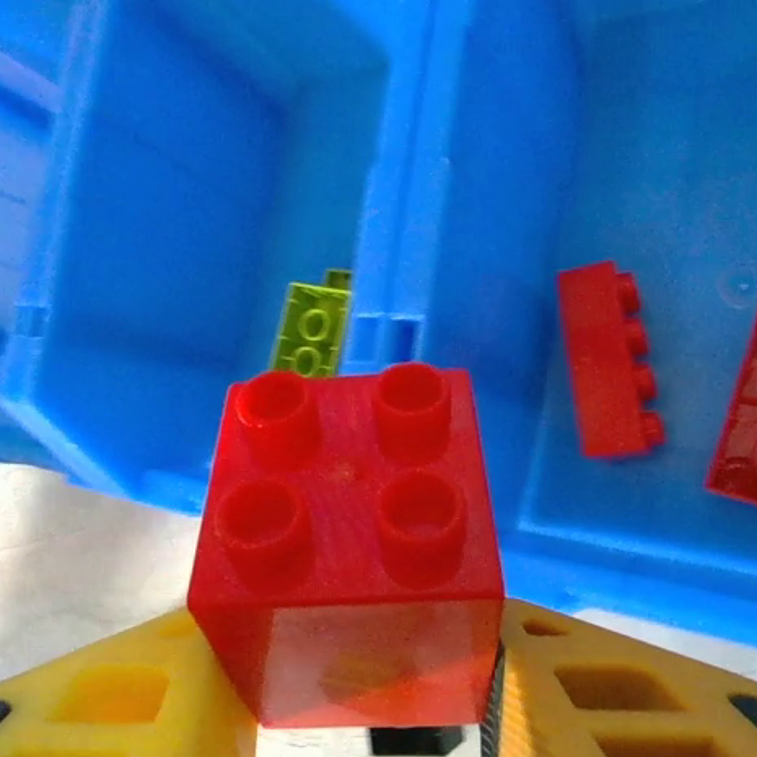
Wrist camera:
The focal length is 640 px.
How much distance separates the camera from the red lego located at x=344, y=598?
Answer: 0.067 metres.
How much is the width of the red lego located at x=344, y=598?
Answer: 0.033 metres.
